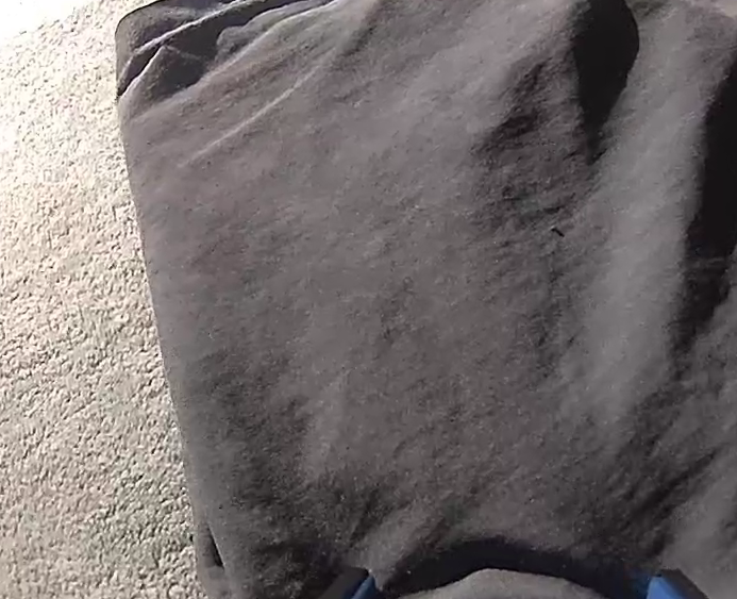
* **camera depth of the surface at <441, 528>:** 0.152 m
* **the folded dark garment at <558, 232> vs the surface at <325, 552> farther:** the folded dark garment at <558, 232>
* **the surface at <307, 251> z distance from camera:** 0.187 m
* **camera depth of the surface at <581, 31>:** 0.213 m
* **measured depth of the surface at <107, 371>:** 0.207 m
* **the surface at <627, 376> depth from viewpoint:** 0.162 m
